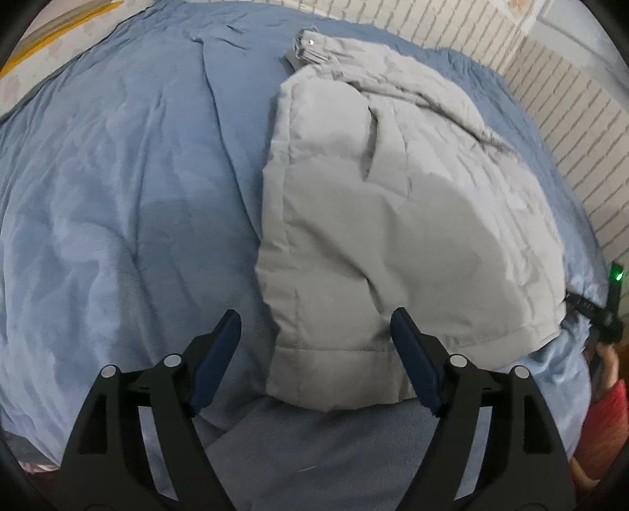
Checking: how far is the point at (468,258) from my camera right now?
a: 38cm
b: 60cm
c: 15cm
d: 24cm
Answer: c
Estimate depth: the point at (427,377).
a: 4cm
b: 1cm
c: 2cm
d: 7cm
Answer: d
Say whether the point at (453,387) is located less than 11cm from the camera that shot this.
a: Yes
b: No
Answer: a
please estimate depth for the point at (284,133)
a: 101cm
b: 46cm
c: 21cm
Answer: c
Is it the point at (124,327) or the point at (337,161) that's farther from the camera?
a: the point at (337,161)
b: the point at (124,327)
Answer: a
What's the z-distance of the point at (380,414) from the camera?
a: 3cm
b: 2cm
c: 12cm
d: 6cm
Answer: c
